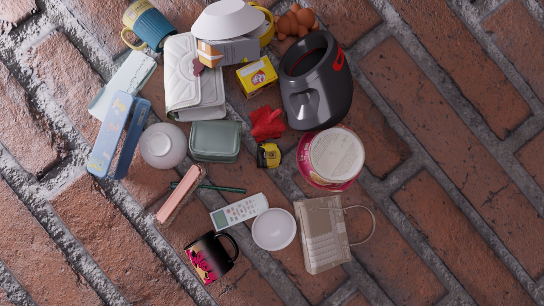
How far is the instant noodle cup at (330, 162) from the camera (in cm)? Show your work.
Opposite edges: (296, 158), (364, 158)
Real size: about 17.1 cm
Size in the image = 364 - 296 = 68 px
Focal length: about 390 px
Distance = focal length * real size / size in the image = 390 * 17.1 / 68 = 98.1 cm
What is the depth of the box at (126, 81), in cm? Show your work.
Opposite edges: (148, 55), (97, 119)
Real size: about 20.1 cm
Size in the image = sqrt((148 - 97)^2 + (119 - 55)^2) = 82 px
Distance = focal length * real size / size in the image = 390 * 20.1 / 82 = 95.6 cm
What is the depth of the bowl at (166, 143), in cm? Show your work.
Opposite edges: (138, 145), (187, 145)
Real size: about 12.0 cm
Size in the image = 187 - 138 = 49 px
Distance = focal length * real size / size in the image = 390 * 12.0 / 49 = 95.5 cm
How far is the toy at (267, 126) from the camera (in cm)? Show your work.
Opposite edges: (250, 132), (284, 123)
Real size: about 8.5 cm
Size in the image = sqrt((284 - 250)^2 + (132 - 123)^2) = 35 px
Distance = focal length * real size / size in the image = 390 * 8.5 / 35 = 94.7 cm
